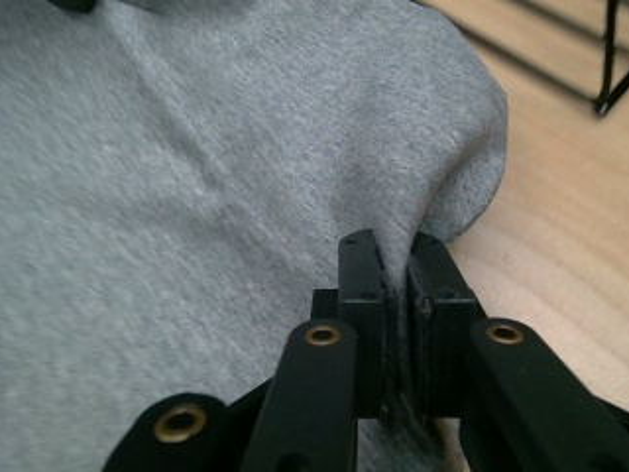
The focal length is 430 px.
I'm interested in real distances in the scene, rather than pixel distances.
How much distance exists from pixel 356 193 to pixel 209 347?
60 millimetres

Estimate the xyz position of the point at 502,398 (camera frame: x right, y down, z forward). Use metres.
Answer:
(0.026, 0.022, 0.056)

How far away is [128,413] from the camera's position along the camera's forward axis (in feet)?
0.376

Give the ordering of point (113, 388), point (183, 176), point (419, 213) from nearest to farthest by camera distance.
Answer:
point (419, 213) < point (113, 388) < point (183, 176)

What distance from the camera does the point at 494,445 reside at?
0.063 metres

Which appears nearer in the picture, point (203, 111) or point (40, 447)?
point (40, 447)

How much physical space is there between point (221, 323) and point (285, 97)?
91 mm

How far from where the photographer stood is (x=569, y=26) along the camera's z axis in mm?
181

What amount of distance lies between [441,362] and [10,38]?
240 mm

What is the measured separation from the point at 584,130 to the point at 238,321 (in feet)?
0.475

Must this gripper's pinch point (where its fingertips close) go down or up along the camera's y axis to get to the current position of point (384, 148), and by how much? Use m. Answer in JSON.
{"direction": "up", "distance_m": 0.028}

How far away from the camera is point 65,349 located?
5.17 inches

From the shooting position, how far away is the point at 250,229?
14.7cm

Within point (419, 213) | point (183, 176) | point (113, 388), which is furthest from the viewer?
point (183, 176)

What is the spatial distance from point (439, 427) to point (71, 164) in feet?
0.543

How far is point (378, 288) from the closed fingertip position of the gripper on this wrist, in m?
0.033

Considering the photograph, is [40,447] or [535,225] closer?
[40,447]

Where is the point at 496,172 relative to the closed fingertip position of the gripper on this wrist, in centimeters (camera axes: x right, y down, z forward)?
(3.4, -2.5, 0.7)

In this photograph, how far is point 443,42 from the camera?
0.139 m

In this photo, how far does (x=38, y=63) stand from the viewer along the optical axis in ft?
0.661

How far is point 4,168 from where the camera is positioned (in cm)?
18.0

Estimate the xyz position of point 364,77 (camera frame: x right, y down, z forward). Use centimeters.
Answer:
(1.8, -5.4, 14.6)

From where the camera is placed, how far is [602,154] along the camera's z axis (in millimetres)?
150

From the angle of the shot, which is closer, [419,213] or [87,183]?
[419,213]

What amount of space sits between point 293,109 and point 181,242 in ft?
0.213

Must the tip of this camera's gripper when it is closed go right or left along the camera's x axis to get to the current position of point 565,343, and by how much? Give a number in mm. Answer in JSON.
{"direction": "right", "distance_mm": 57}

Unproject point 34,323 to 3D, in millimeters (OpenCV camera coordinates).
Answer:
(-86, 27, 138)
